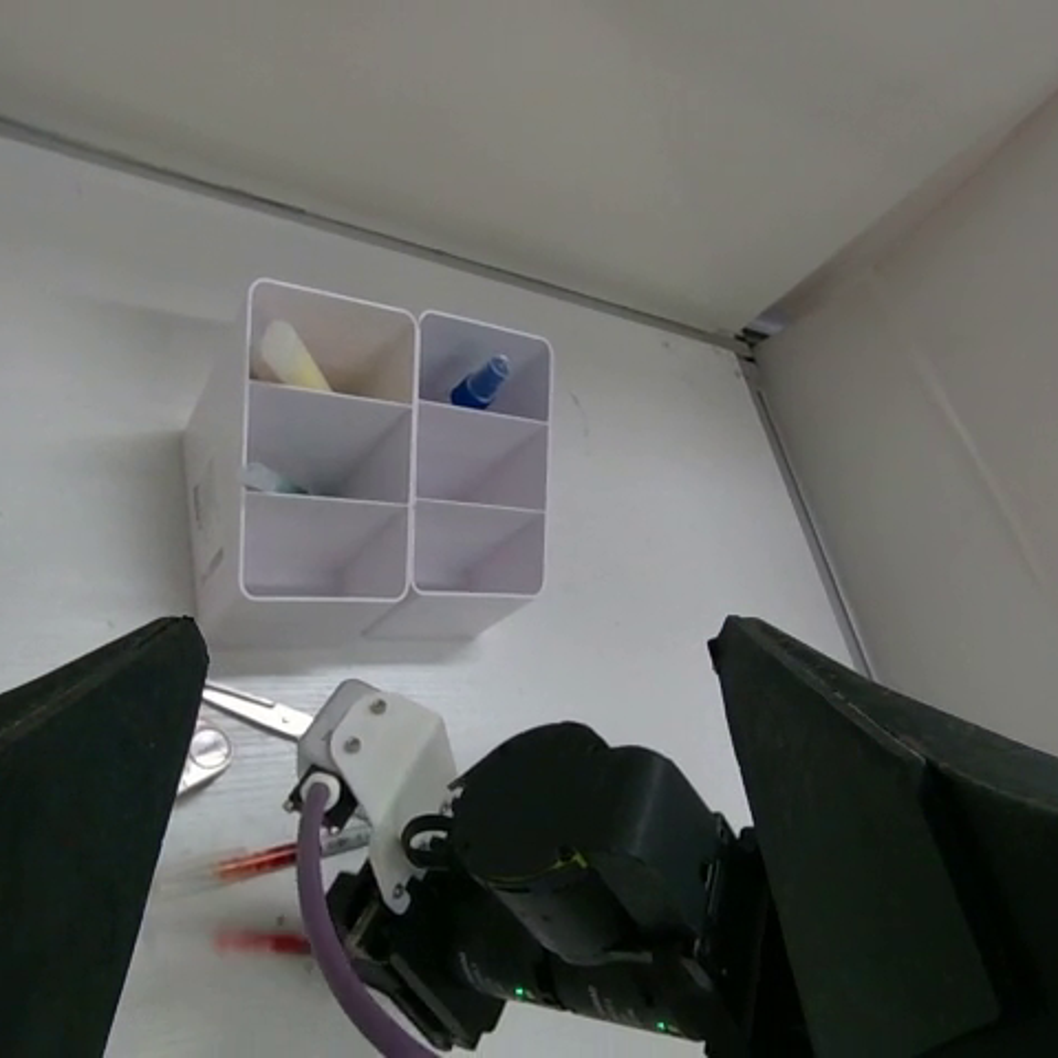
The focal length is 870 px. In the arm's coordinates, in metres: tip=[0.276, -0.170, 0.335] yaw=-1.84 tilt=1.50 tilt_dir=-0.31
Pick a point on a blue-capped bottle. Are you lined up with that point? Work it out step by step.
Blue-capped bottle: at (479, 386)
Where the gripper would land, going straight down: (89, 930)
Gap right in the picture: about 0.124 m
Gap up in the picture: about 0.290 m
Picture right, in the arm's axes = (cos(yaw), sin(yaw)) = (cos(-1.84), sin(-1.84)) = (-0.266, -0.964)
Picture up, in the arm's axes = (-sin(yaw), cos(yaw)) = (0.964, -0.266)
Move = gap right * picture right + gap up * picture up = 0.124 * (-0.266, -0.964) + 0.290 * (0.964, -0.266) = (0.247, -0.197) m
Target = tip + move = (0.276, -0.170) + (0.247, -0.197) = (0.523, -0.367) m
Distance to move = sqrt(0.247^2 + (-0.197)^2) = 0.316 m
Lined up (within 0.02 m)? 0.316 >= 0.02, so no
